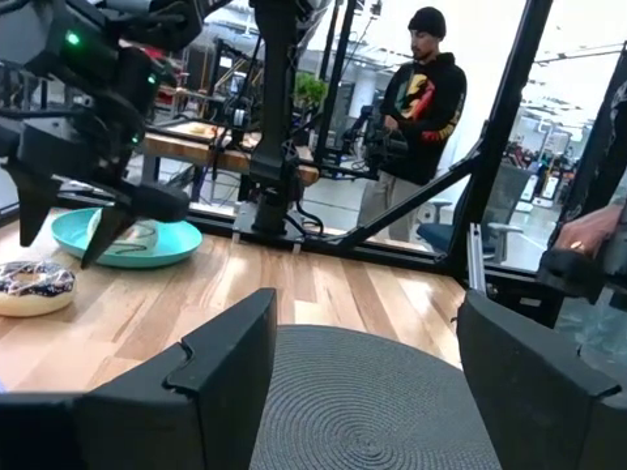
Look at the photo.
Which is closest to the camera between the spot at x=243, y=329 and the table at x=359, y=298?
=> The spot at x=243, y=329 is closer to the camera.
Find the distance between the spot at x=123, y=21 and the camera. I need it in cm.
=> About 37.9 cm.
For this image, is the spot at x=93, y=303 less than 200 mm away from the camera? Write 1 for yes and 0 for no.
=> 0
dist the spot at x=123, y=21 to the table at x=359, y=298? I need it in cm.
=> Roughly 43.8 cm.
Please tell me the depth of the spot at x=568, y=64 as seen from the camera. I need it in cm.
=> 342.6 cm, roughly.
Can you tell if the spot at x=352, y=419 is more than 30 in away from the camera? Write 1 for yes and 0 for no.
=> 0
